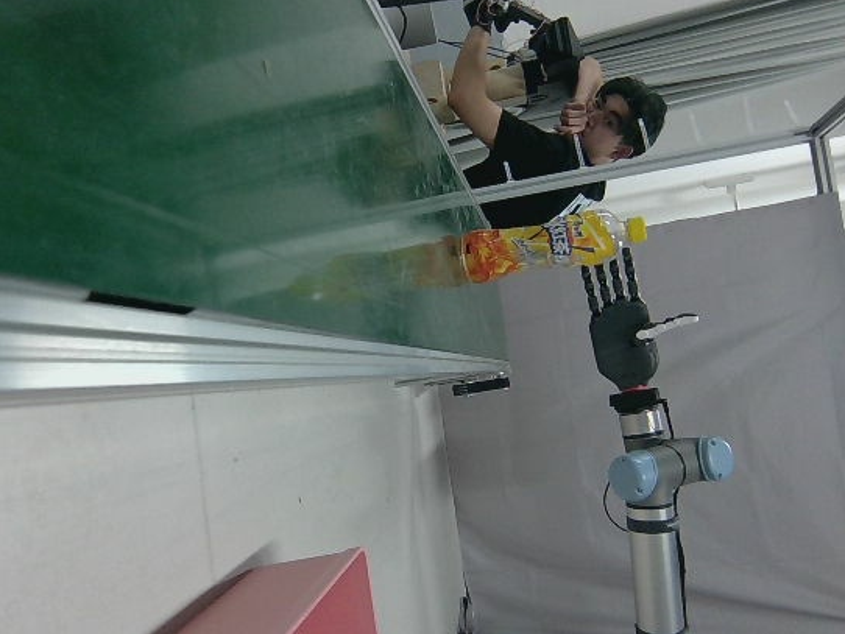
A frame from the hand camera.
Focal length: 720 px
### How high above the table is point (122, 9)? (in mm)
approx. 0 millimetres

